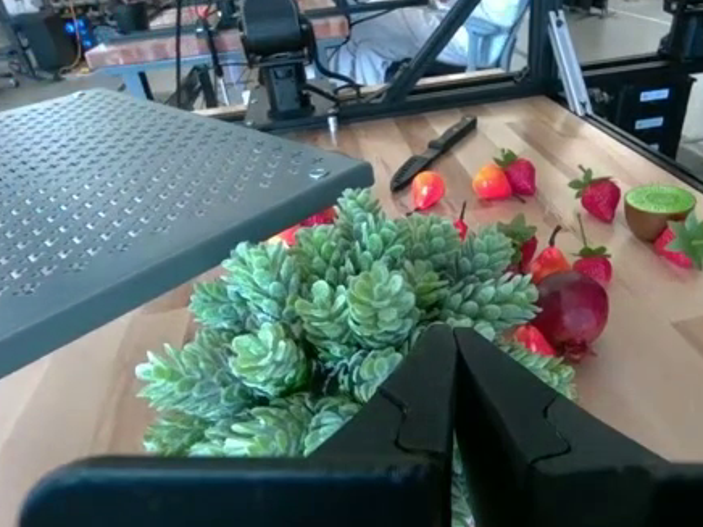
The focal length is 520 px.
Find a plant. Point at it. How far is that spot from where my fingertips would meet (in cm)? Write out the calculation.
Where the fingertips would meet: pixel (453, 360), depth ≈ 11.0 cm
Plant: pixel (353, 303), depth ≈ 15.1 cm
Forward = object depth - fingertip depth = 15.1 - 11.0 = 4.1 cm
Right of the fingertips ≈ -2.5 cm
Down from the fingertips ≈ -0.9 cm
Total distance = √(forward² + right² + down²) = √(4.1² + (-2.5)² + (-0.9)²) = 4.9 cm
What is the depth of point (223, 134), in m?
0.309
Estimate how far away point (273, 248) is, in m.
0.180
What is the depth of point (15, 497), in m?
0.284
